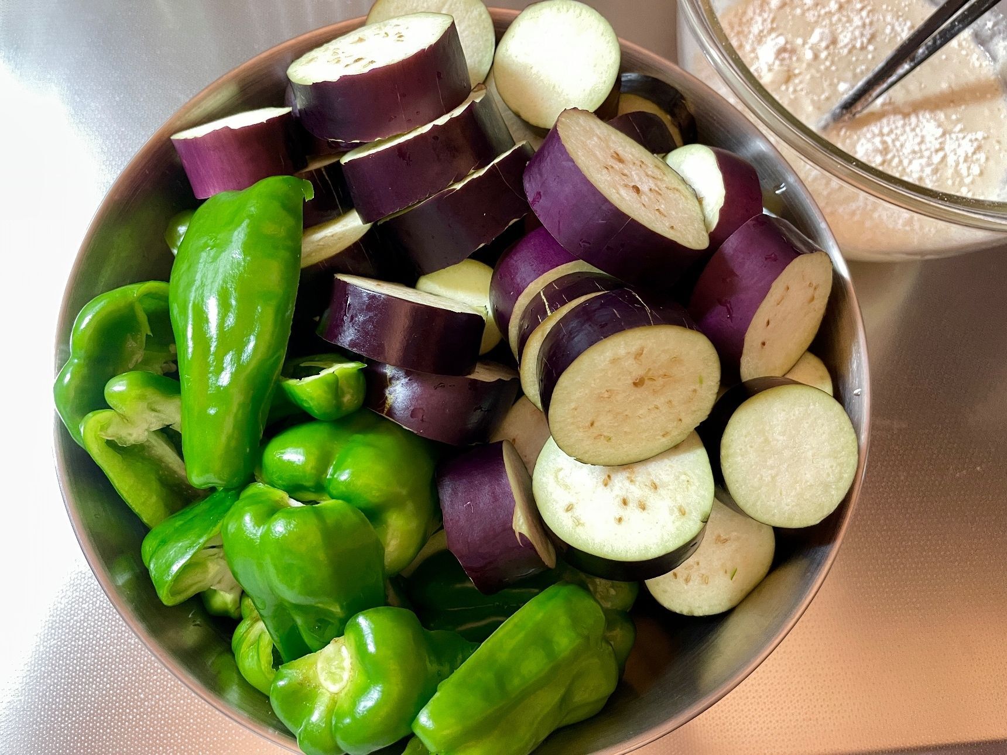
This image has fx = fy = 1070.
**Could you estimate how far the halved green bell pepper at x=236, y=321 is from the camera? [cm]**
30.5

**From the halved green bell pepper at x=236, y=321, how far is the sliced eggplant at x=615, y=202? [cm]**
11.3

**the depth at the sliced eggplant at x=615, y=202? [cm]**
29.9

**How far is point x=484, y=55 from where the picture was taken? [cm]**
35.6

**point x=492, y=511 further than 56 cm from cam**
No

